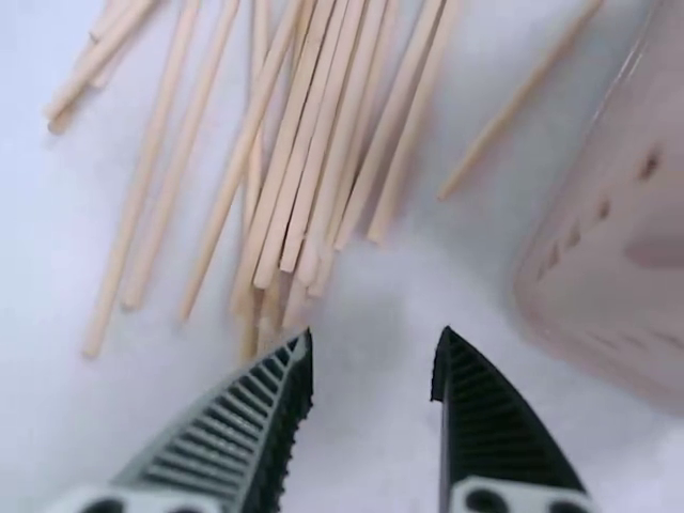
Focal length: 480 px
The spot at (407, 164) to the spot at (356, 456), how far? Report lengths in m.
around 0.100 m
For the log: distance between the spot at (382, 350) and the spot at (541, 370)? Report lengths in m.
around 0.049 m
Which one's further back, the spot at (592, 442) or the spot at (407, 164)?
the spot at (407, 164)
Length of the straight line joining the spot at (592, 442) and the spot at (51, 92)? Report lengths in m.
around 0.248 m
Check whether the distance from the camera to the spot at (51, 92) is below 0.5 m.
yes
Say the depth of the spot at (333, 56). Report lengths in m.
around 0.178 m
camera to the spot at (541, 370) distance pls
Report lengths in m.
around 0.147 m
